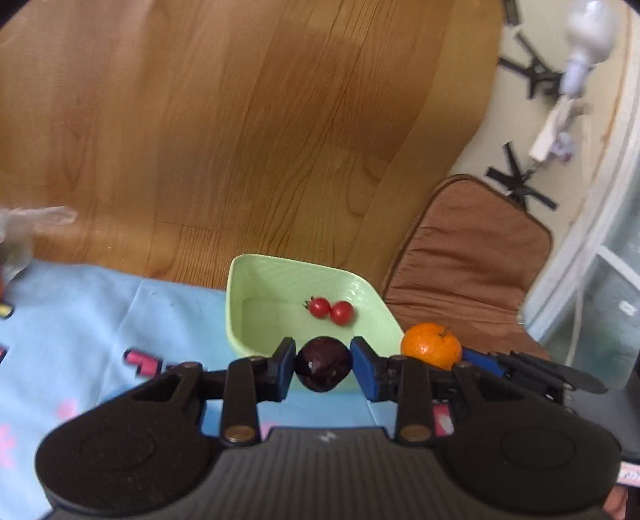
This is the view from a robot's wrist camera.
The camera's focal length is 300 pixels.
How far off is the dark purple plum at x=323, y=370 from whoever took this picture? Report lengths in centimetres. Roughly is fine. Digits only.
14
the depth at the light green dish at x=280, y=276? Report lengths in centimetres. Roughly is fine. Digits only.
35
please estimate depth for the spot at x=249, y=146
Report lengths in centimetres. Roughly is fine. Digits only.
29
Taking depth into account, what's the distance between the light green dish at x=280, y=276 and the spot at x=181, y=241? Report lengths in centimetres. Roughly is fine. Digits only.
13
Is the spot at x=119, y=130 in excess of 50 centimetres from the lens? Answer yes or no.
no
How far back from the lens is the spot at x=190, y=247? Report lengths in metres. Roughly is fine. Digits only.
0.35
